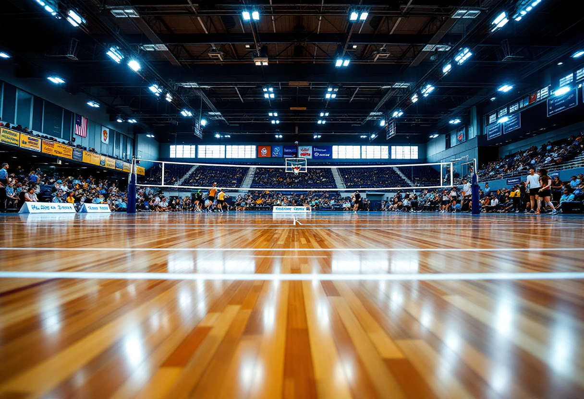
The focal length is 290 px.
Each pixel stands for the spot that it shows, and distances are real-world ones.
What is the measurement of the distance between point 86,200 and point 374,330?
18.6 meters

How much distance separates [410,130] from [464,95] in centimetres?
921

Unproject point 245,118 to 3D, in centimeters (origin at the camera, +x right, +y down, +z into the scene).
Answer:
(-406, -709, 2514)

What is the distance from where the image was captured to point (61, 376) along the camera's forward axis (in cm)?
52

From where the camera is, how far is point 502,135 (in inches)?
806

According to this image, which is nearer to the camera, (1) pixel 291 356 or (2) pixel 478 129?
(1) pixel 291 356

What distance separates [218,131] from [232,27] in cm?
1475

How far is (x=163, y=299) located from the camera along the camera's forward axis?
100 centimetres

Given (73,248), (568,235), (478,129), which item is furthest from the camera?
(478,129)

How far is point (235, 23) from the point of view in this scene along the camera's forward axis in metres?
12.1

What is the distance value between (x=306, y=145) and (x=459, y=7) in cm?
2279

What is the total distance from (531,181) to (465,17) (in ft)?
21.4

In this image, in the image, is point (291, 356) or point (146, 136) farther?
point (146, 136)

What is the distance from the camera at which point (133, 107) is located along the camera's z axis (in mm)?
22156

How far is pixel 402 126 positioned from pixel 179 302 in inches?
1191

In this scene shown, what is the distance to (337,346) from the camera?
2.20 feet

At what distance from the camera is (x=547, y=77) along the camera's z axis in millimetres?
16531

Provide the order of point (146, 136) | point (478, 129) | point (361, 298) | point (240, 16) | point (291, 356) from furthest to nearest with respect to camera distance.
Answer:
point (146, 136)
point (478, 129)
point (240, 16)
point (361, 298)
point (291, 356)

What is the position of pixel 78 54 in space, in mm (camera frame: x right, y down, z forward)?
(-10112, -6859, 13594)

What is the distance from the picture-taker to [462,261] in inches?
69.4

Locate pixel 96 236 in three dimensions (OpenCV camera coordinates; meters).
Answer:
(-2.22, 0.42, 3.26)

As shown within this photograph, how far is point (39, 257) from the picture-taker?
183cm

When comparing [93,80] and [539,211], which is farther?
[93,80]
